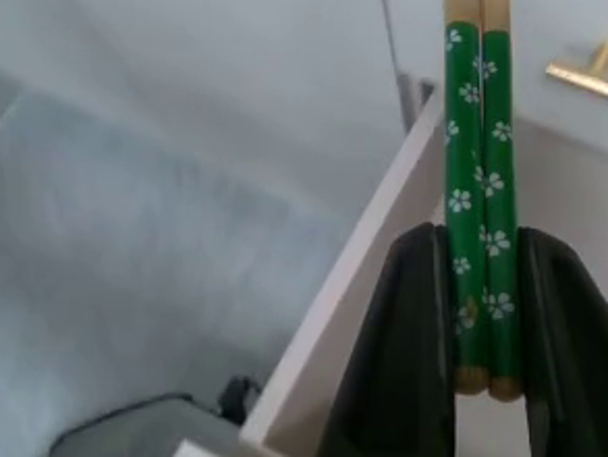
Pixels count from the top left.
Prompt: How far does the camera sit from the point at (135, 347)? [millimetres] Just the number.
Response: 1100

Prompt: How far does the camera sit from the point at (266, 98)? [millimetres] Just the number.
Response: 740

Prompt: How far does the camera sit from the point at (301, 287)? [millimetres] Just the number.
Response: 1052

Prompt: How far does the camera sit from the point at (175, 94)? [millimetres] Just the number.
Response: 898

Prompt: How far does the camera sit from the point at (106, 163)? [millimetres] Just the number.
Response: 1230

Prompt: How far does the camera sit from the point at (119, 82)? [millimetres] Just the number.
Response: 974

